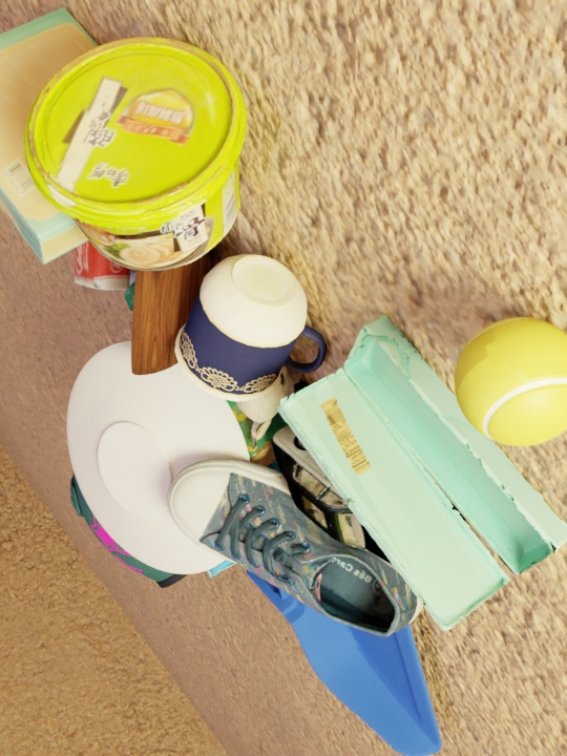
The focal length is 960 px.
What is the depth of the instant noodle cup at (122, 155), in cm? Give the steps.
Edges: (138, 37), (138, 271)
Real size: about 15.9 cm
Apparent size = 271 - 37 = 234 px
Distance from the camera = focal length * real size / apparent size = 960 * 15.9 / 234 = 65.2 cm
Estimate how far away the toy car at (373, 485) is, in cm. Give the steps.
Edges: (304, 388), (438, 561)
Real size: about 17.1 cm
Apparent size = sqrt((438 - 304)^2 + (561 - 388)^2) = 219 px
Distance from the camera = focal length * real size / apparent size = 960 * 17.1 / 219 = 75.0 cm
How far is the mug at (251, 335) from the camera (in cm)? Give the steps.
Edges: (176, 338), (325, 338)
Real size: about 11.1 cm
Apparent size = 325 - 176 = 149 px
Distance from the camera = focal length * real size / apparent size = 960 * 11.1 / 149 = 71.5 cm
